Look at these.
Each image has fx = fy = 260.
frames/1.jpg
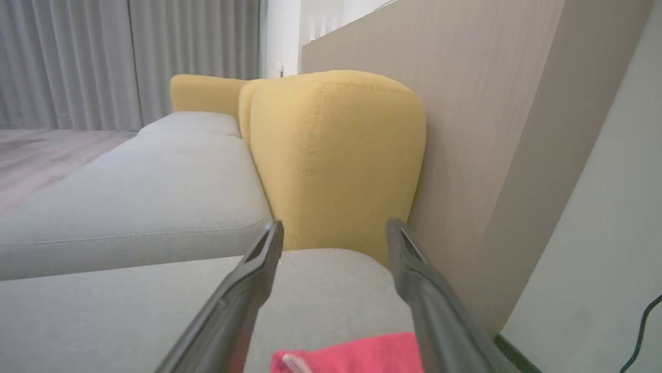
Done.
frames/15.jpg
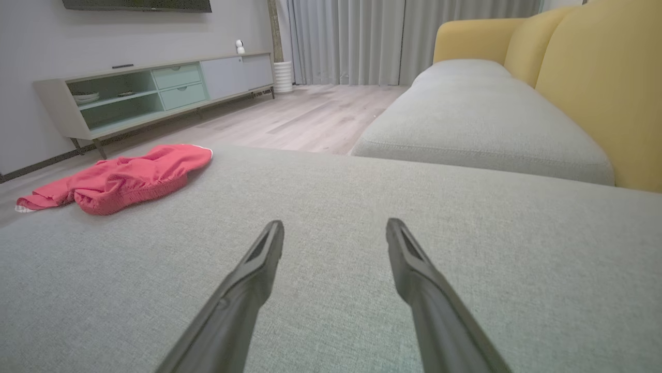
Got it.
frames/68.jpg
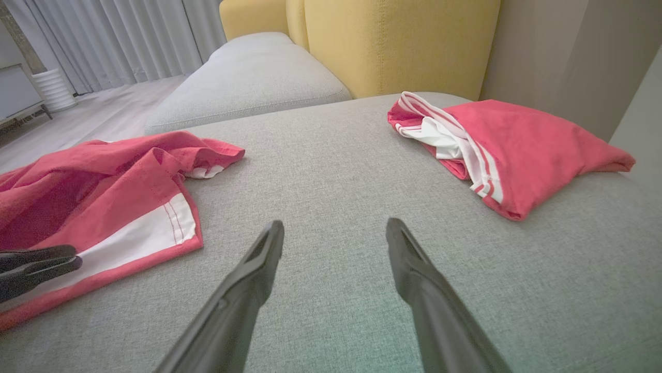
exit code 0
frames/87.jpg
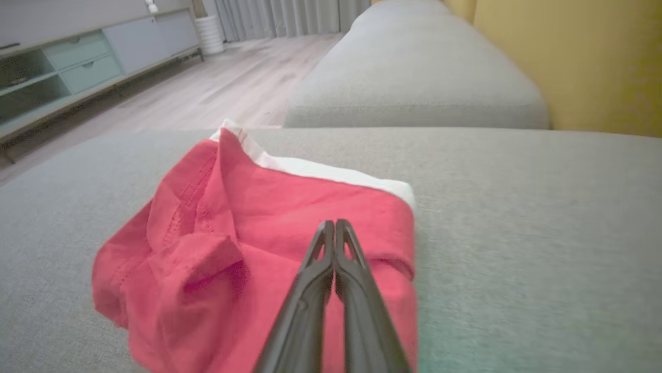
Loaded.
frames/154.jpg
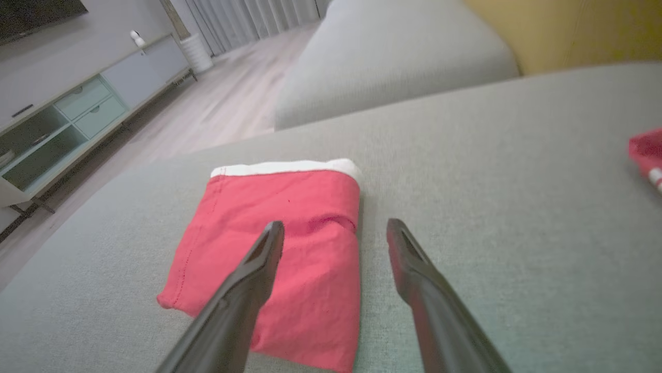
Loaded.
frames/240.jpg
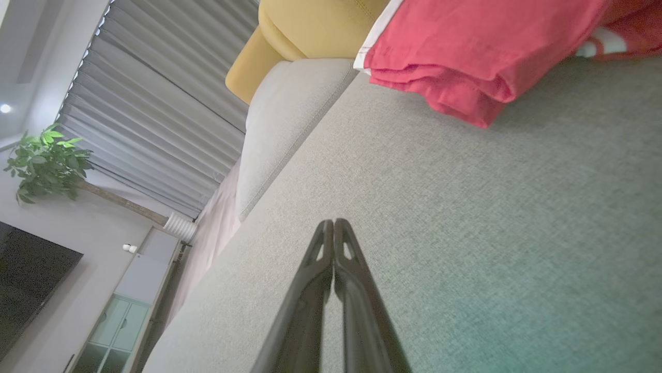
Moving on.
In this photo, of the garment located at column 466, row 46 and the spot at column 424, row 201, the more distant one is the spot at column 424, row 201.
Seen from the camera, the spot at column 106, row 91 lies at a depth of 3037mm.
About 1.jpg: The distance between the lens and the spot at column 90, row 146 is 2284mm.
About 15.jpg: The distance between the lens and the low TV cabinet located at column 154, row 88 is 1880mm.
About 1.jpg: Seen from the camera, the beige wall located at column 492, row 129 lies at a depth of 462mm.
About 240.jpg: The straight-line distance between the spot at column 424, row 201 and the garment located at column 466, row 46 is 92mm.
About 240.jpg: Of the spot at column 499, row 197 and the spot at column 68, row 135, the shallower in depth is the spot at column 499, row 197.
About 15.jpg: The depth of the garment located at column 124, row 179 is 331mm.
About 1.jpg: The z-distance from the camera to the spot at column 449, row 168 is 558mm.
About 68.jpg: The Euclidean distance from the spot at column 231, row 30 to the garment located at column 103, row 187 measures 2962mm.
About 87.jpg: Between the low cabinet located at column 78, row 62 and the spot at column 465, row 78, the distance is 2367mm.
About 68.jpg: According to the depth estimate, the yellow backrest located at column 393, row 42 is 555mm from the camera.
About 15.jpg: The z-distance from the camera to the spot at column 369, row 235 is 248mm.
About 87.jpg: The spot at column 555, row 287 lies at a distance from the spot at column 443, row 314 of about 76mm.
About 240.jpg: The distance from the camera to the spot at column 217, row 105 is 3495mm.
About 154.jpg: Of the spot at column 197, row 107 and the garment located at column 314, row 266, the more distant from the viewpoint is the spot at column 197, row 107.
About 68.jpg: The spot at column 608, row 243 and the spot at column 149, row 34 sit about 4239mm from each other.
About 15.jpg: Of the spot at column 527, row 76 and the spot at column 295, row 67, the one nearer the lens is the spot at column 527, row 76.
